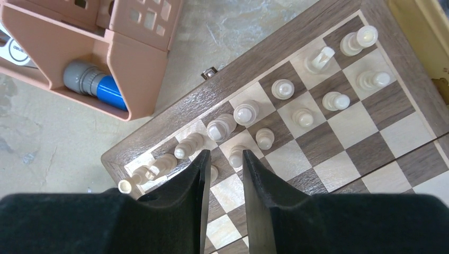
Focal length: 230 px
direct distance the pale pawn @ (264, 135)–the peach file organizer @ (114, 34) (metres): 0.130
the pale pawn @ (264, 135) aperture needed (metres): 0.015
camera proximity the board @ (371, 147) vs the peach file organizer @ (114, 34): peach file organizer
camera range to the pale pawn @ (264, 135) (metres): 0.193
